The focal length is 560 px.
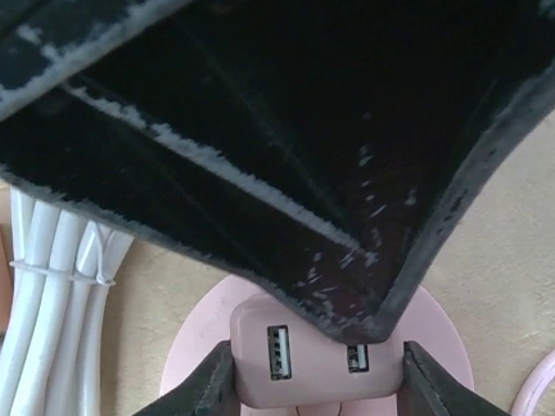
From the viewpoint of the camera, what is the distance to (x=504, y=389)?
0.196 m

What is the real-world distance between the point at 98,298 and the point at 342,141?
14.1 centimetres

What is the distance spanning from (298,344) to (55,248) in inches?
3.63

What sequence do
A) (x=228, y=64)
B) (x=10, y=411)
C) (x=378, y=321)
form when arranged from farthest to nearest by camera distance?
(x=10, y=411) → (x=378, y=321) → (x=228, y=64)

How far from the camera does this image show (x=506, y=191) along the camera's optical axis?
0.209m

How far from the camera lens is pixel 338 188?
0.249ft

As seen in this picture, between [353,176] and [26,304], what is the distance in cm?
13.7

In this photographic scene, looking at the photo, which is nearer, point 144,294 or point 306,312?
point 306,312

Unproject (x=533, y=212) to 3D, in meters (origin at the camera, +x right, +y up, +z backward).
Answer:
(0.099, -0.002, -0.207)

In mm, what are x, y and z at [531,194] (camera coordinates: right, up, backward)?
(98, 5, -208)

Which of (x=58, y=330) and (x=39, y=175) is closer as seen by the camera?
(x=39, y=175)

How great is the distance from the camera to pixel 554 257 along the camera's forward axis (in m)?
0.204

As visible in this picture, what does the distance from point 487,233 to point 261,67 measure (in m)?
0.166

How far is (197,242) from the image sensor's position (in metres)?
0.088

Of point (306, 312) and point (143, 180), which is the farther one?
point (306, 312)

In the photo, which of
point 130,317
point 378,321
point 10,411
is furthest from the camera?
point 130,317

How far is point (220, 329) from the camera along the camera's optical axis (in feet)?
0.565

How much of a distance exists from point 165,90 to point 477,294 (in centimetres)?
17.1

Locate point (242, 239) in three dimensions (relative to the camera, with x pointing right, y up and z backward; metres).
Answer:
(-0.006, -0.005, -0.092)

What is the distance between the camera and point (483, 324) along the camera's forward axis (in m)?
0.201

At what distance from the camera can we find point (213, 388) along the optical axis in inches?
3.92

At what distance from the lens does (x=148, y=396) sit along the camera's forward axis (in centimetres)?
20.2

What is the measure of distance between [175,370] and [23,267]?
56mm
